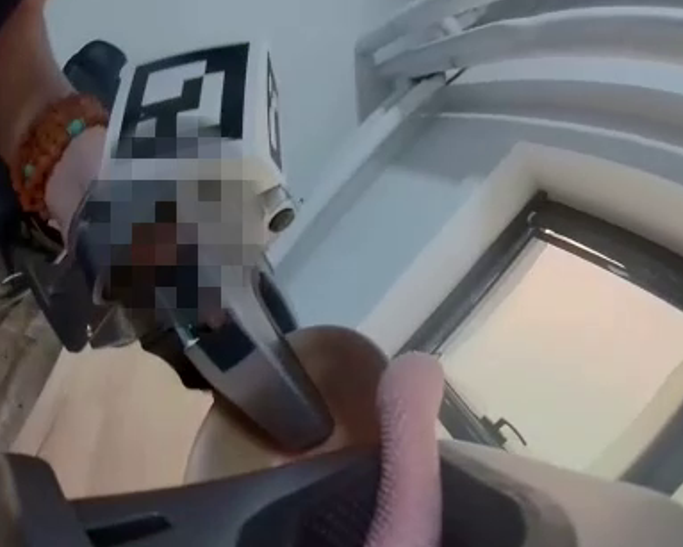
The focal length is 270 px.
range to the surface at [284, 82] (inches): 55.0
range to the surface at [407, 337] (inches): 40.4
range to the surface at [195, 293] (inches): 4.3
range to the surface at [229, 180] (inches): 4.5
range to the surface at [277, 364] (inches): 4.4
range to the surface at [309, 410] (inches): 4.5
